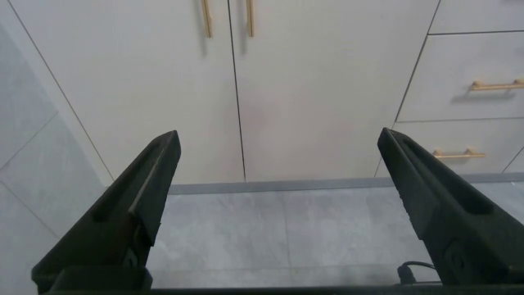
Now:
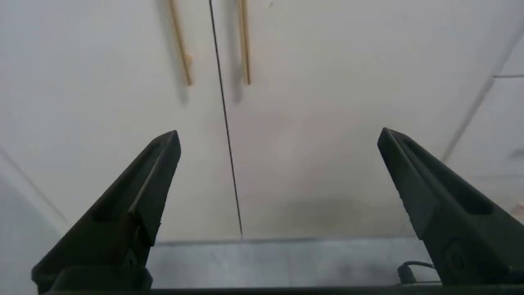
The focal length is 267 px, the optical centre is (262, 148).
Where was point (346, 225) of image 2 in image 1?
[327, 166]
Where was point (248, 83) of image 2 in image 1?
[251, 36]
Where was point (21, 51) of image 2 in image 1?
[106, 13]
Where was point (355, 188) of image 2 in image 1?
[331, 129]
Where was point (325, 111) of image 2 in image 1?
[304, 61]
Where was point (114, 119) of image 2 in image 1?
[158, 64]
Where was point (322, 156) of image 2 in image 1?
[304, 99]
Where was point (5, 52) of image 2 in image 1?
[96, 14]
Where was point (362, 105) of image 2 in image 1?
[329, 57]
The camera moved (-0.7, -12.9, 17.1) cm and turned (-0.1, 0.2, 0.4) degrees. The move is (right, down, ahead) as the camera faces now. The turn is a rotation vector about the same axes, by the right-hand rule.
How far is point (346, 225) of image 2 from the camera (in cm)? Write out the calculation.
Same point in image 1: (327, 166)
Lens distortion: small
Corrected for the turn = (327, 166) rotated by (0.1, -0.2, -0.4) degrees = (326, 165)
Shift in y = 165 - 225 = -60 px
Pixels from centre = 165 - 148 = 17 px
Depth = (focal length × move down - pixels from centre × move ahead) / shift = (267 × (-12.9) - 17 × 17.1) / (-60) = (-3444.3 - 290.7) / (-60) = -3735 / (-60) = 62.2 cm
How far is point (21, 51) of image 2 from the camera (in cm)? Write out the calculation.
Same point in image 1: (106, 13)
Lens distortion: small
Corrected for the turn = (106, 13) rotated by (0.1, -0.2, -0.4) degrees = (104, 13)
Shift in x = 104 - 21 = 83 px
Pixels from centre = 104 - 262 = -158 px
Depth = (focal length × move right - pixels from centre × move ahead) / shift = (267 × (-0.7) - (-158) × 17.1) / 83 = (-186.9 - (-2701.8)) / 83 = 2514.9 / 83 = 30.3 cm
